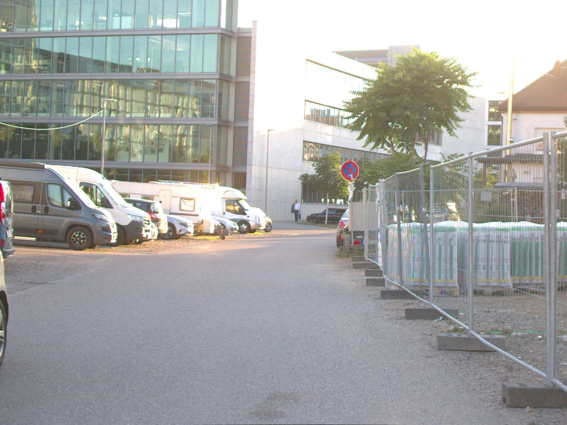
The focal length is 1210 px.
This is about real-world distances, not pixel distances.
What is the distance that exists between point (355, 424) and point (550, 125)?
4855 centimetres

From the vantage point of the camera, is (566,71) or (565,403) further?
(566,71)

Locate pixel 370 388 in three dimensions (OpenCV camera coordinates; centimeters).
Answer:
(70, 141, 975)

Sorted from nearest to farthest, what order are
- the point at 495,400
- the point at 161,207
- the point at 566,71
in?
the point at 495,400 → the point at 161,207 → the point at 566,71

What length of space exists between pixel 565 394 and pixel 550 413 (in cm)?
17

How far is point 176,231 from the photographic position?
50960 mm

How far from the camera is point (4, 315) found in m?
10.2

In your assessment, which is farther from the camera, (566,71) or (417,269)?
(566,71)

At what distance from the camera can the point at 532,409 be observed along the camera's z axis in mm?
8687

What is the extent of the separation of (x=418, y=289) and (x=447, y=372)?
755cm

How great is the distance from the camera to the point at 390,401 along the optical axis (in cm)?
915

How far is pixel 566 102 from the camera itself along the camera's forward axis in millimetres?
54830

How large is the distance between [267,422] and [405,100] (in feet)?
96.9

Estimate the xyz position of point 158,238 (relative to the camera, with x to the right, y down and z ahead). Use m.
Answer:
(-4.47, 0.92, 43.52)

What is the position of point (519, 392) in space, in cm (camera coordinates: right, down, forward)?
(170, 129, 873)

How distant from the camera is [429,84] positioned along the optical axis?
37074 mm

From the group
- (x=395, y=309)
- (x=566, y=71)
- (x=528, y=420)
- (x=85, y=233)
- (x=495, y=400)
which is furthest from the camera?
(x=566, y=71)

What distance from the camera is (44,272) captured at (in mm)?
24233

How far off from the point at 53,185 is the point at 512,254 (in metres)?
19.6

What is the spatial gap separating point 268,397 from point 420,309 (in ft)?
27.6

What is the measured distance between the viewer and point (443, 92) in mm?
37234

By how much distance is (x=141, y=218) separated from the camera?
1597 inches

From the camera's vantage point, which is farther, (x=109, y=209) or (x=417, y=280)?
(x=109, y=209)
